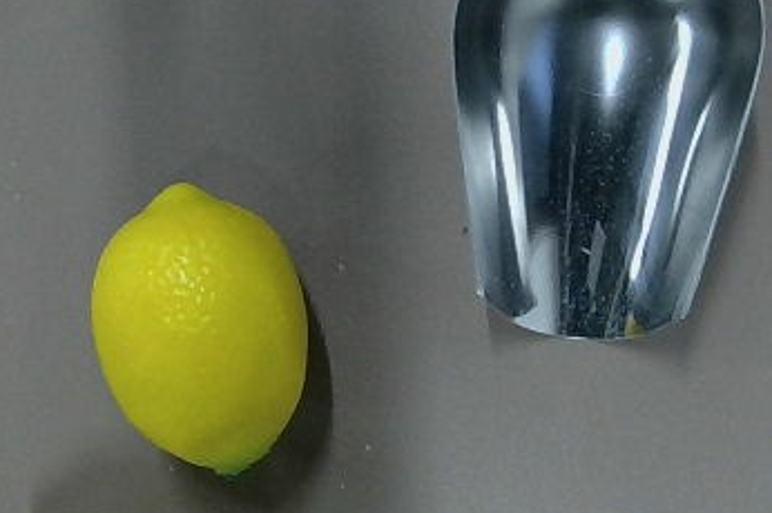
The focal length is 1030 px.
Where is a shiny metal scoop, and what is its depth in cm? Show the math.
Pixel: (608, 12)
Opposite edges: (456, 30), (761, 30)
Size in pixels = 761 - 456 = 305 px
True size ≈ 9.7 cm
Depth = focal length × true size / size in pixels = 1030 × 9.7 / 305 = 32.8 cm
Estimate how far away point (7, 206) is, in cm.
37.8
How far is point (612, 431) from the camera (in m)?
0.364
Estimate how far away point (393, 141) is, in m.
0.369
